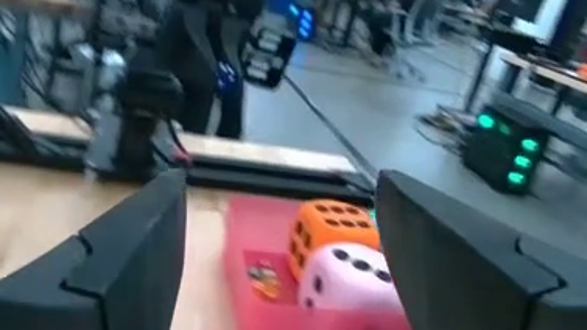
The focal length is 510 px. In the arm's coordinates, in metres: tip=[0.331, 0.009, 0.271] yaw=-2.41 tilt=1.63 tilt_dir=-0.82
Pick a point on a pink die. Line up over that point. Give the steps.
Pink die: pixel (344, 282)
Where the gripper would land: below the picture
Gap right in the picture ≈ 0.132 m
Gap up in the picture ≈ 0.290 m
Picture right, in the arm's axes = (cos(yaw), sin(yaw)) = (cos(-2.41), sin(-2.41)) = (-0.744, -0.668)
Picture up, in the arm's axes = (-sin(yaw), cos(yaw)) = (0.668, -0.744)
Move = gap right · picture right + gap up · picture up = 0.132 · (-0.744, -0.668) + 0.290 · (0.668, -0.744) = (0.096, -0.304) m
Goal = tip + move = (0.331, 0.009) + (0.096, -0.304) = (0.427, -0.295) m
Length of the move = √(0.096² + (-0.304)²) = 0.319 m
Already lined up (within 0.02 m)? 0.319 ≥ 0.02, so no
